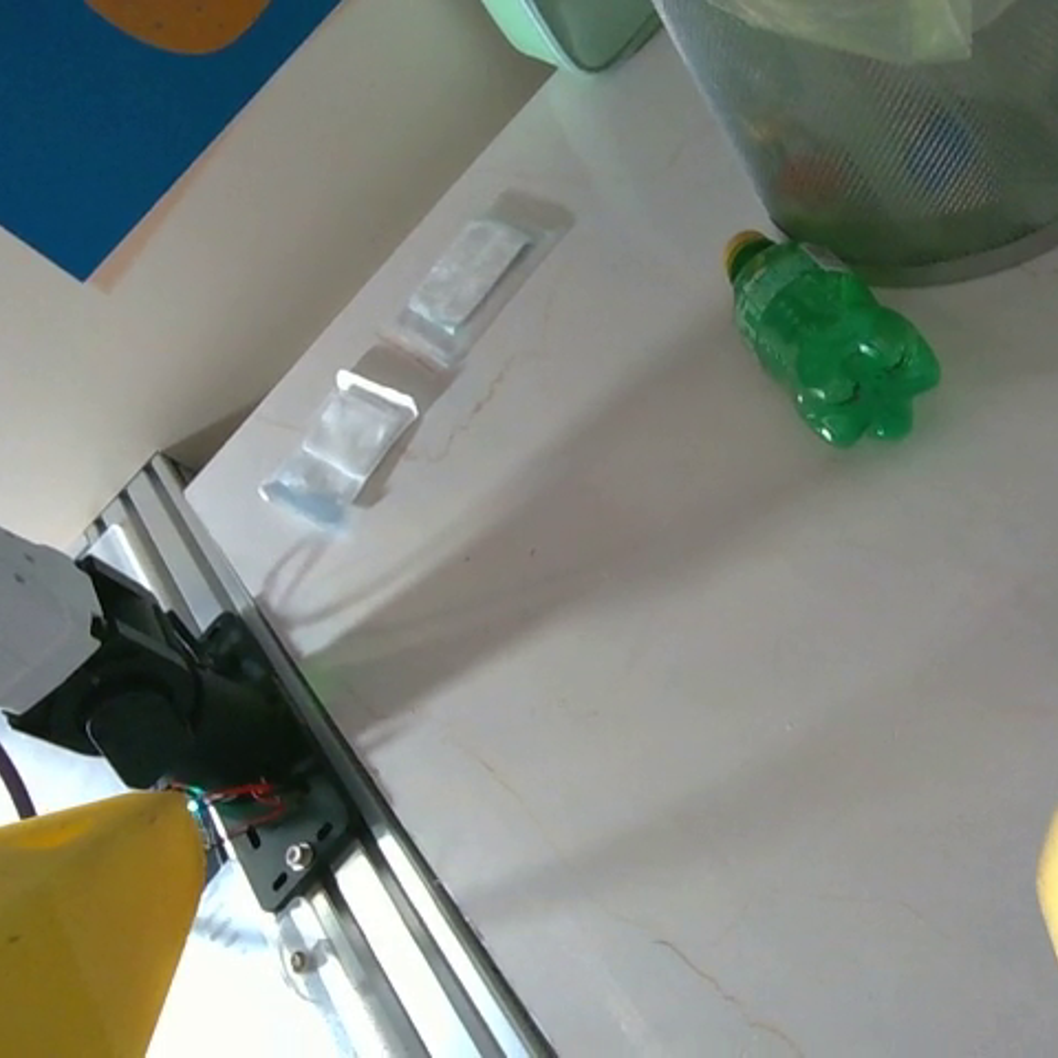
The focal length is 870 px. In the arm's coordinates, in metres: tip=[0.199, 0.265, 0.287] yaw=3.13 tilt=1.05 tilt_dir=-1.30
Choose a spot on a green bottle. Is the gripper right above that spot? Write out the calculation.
Green bottle: at (849, 358)
Spot straight below the gripper: (947, 963)
Gap right in the image ≈ 0.009 m (as if seen from straight overhead; perspective puts the point's pixel left of the landing spot)
Gap up in the image ≈ 0.225 m
Image right, in the arm's axes = (cos(yaw), sin(yaw)) = (cos(3.13), sin(3.13)) = (-1.000, 0.012)
Image up, in the arm's axes = (-sin(yaw), cos(yaw)) = (-0.012, -1.000)
Move = gap right × image right + gap up × image up = 0.009 × (-1.000, 0.012) + 0.225 × (-0.012, -1.000) = (-0.012, -0.225) m
Goal = tip + move = (0.199, 0.265) + (-0.012, -0.225) = (0.187, 0.040) m
Length of the move = √((-0.012)² + (-0.225)²) = 0.225 m
Lined up (within 0.02 m)? 0.225 ≥ 0.02, so no
